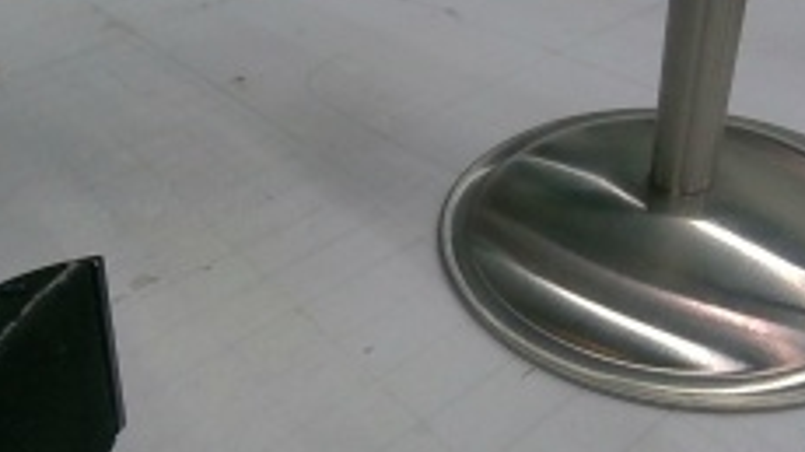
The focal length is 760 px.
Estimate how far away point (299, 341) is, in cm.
21.9
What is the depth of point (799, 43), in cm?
33.1
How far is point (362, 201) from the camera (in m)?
0.27
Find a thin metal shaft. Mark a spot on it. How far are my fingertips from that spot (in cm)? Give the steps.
Where the fingertips would meet: pixel (447, 299), depth: about 11.2 cm
Thin metal shaft: pixel (680, 159), depth: about 23.0 cm
Forward = object depth - fingertip depth = 23.0 - 11.2 = 11.8 cm
Right of the fingertips: about 8.0 cm
Down from the fingertips: about -3.5 cm
Distance = sqrt(forward^2 + right^2 + down^2) = sqrt(11.8^2 + 8.0^2 + (-3.5)^2) = 14.7 cm
